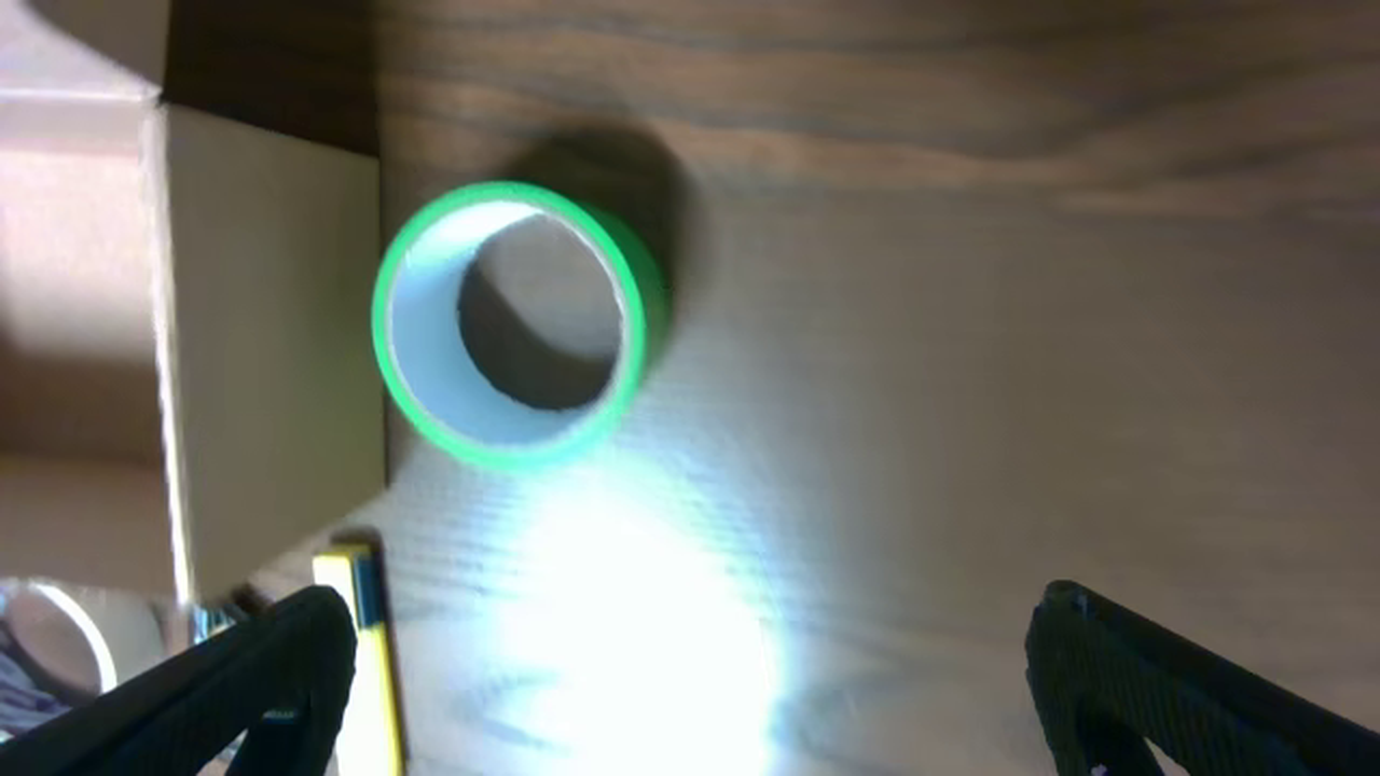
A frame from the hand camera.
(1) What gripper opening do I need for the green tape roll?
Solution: approximately 0.090 m
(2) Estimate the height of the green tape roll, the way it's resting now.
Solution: approximately 0.050 m
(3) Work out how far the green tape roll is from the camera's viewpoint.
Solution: approximately 0.243 m
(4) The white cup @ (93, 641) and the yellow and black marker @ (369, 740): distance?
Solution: approximately 0.122 m
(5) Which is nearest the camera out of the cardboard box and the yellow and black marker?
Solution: the cardboard box
